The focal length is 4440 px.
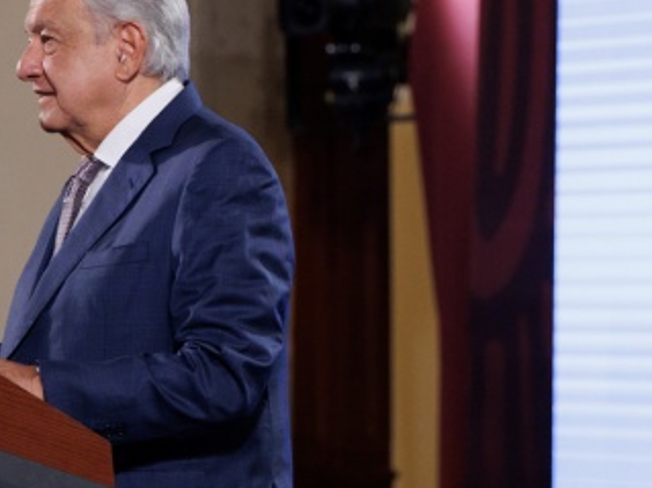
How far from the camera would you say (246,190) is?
525 cm

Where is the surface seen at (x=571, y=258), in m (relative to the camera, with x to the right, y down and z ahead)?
(0.45, 0.03, 8.07)

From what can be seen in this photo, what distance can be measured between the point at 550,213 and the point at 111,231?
121 inches

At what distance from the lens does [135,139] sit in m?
5.44

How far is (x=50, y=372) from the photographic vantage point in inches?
192

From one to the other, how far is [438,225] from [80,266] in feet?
21.7

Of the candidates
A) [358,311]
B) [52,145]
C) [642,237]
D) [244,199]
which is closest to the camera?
[244,199]

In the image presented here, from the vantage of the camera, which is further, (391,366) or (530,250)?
(391,366)

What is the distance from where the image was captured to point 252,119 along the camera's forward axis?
11.8 metres

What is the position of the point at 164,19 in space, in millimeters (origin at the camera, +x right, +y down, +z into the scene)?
(-200, -278, 5496)

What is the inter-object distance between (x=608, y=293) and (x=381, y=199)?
19.3ft

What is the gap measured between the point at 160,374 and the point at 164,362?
30 millimetres

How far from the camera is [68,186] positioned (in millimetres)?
5677

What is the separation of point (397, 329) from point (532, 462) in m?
7.34

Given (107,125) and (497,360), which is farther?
(497,360)

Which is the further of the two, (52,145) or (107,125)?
(52,145)

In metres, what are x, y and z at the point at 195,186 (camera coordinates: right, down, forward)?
(-0.15, -0.07, 5.23)

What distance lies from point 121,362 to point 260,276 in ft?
0.94

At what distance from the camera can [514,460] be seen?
27.7ft

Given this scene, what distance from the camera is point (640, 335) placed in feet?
25.8

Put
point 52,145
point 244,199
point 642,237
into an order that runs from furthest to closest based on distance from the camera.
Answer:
point 52,145 > point 642,237 > point 244,199

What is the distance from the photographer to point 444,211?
11.8 meters

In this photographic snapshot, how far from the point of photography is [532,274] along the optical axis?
8.38 meters
